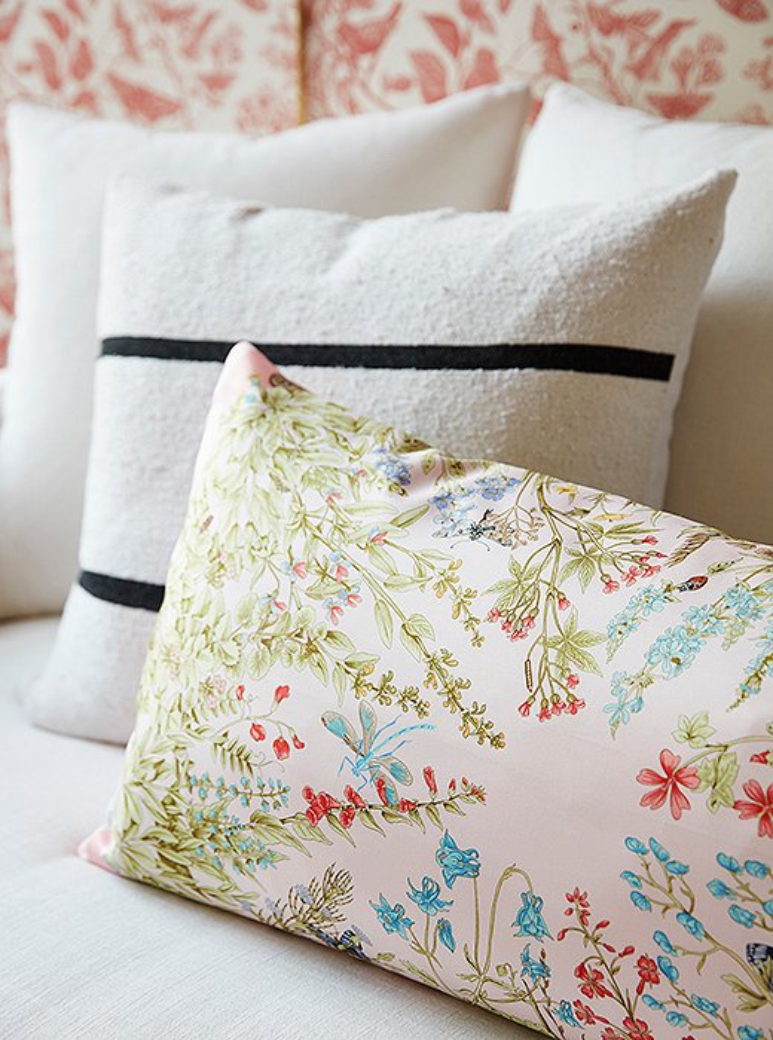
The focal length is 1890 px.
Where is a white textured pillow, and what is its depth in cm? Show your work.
Position in the image: (376, 346)
Opposite edges: (91, 471), (721, 228)
Size in the image = √((721 - 91)² + (471 - 228)²) = 675 px
Real size ≈ 51.0 cm
Distance = focal length · real size / size in the image = 1890 · 51.0 / 675 = 142.8 cm
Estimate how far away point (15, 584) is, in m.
1.770
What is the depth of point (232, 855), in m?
1.236
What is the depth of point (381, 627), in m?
1.187
